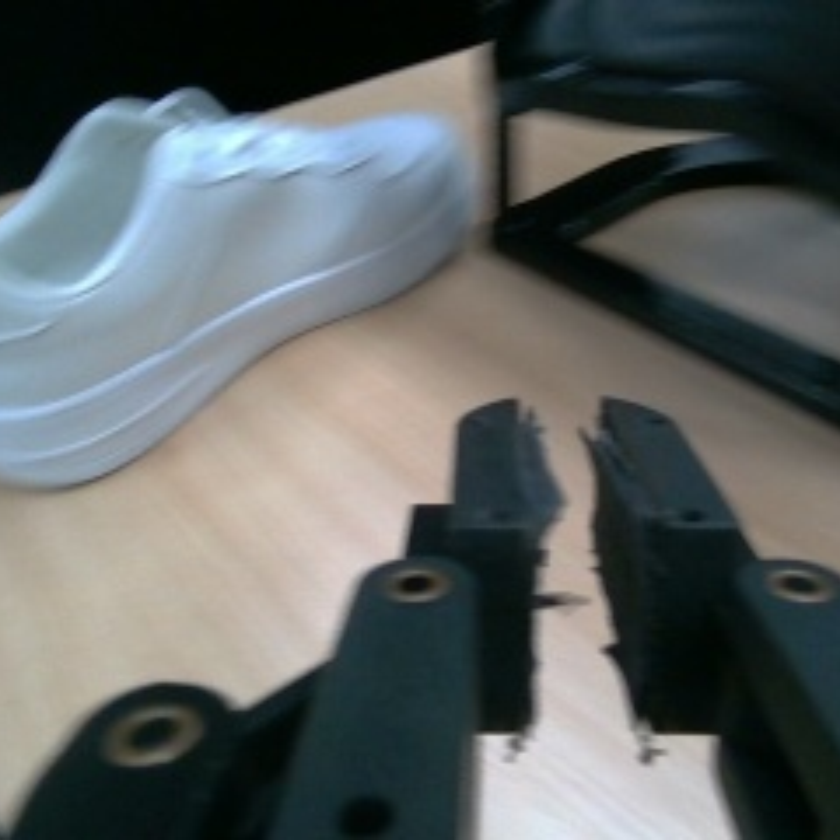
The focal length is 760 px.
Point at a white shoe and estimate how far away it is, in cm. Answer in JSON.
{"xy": [215, 236], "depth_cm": 30.8}
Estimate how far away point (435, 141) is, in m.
0.373
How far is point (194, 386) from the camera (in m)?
0.322
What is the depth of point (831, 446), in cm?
29.7
